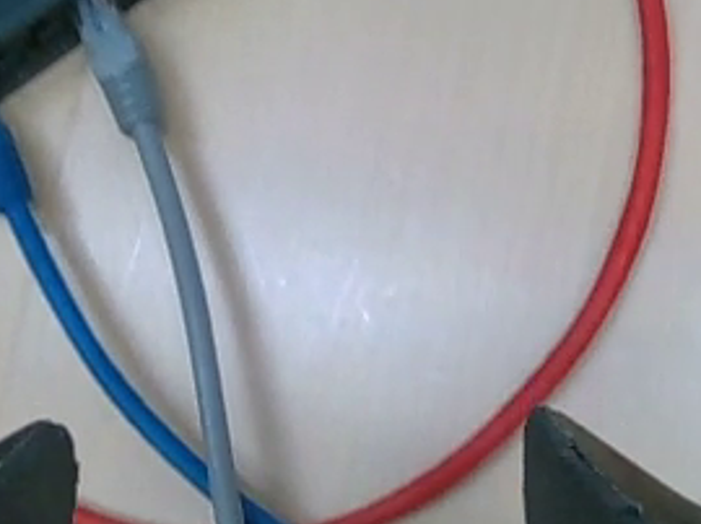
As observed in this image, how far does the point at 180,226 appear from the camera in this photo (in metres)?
0.244

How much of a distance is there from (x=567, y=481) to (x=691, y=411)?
11.1 cm

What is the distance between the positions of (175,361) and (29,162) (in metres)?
0.071

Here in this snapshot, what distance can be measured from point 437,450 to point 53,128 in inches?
5.31

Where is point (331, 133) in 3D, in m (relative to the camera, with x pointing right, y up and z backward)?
(-0.005, 0.032, -0.257)

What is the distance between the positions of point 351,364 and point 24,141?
0.112 metres

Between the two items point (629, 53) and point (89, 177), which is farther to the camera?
point (89, 177)

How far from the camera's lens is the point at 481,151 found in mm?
246

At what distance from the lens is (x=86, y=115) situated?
0.276 meters

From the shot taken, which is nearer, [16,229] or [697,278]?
[697,278]

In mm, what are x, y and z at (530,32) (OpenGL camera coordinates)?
(43, 55, -248)

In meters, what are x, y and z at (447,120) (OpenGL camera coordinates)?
(0.023, 0.034, -0.250)

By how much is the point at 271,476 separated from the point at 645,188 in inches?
4.31

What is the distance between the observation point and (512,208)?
0.241 m

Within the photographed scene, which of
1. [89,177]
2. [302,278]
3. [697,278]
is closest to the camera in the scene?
[697,278]

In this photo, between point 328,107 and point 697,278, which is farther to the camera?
point 328,107

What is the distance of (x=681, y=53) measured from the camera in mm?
238

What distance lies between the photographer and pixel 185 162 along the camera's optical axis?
0.266 metres

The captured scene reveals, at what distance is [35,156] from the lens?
0.912ft

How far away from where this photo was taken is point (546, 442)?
135mm

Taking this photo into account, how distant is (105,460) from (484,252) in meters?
0.108

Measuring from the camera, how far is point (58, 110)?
0.279 m

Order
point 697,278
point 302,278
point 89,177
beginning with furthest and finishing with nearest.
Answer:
point 89,177 → point 302,278 → point 697,278
